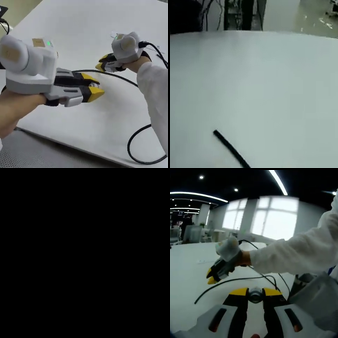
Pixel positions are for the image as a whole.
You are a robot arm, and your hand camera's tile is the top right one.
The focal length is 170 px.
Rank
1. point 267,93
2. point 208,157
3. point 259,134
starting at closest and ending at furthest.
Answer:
point 208,157
point 259,134
point 267,93

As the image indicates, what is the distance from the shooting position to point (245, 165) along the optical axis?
0.606 feet

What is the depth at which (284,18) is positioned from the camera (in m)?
1.795

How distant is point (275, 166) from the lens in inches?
7.40

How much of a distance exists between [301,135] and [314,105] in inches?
2.84

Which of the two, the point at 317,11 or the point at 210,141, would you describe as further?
the point at 317,11

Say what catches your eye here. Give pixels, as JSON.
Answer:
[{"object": "cable", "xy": [242, 160]}]

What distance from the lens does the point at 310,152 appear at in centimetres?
20.6

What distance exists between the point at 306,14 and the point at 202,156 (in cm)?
385.8

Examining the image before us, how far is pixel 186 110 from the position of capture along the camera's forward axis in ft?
0.795

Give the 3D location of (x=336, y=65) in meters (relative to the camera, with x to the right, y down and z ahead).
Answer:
(0.208, -0.051, 0.395)

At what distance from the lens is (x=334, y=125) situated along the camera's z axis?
0.245m

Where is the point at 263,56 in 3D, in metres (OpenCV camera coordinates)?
(0.020, -0.062, 0.380)

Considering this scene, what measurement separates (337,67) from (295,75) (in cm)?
13.5

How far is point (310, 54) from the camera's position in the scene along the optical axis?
416 mm

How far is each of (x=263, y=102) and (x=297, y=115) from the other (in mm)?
58

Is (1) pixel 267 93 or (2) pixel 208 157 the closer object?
(2) pixel 208 157

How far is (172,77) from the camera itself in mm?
297
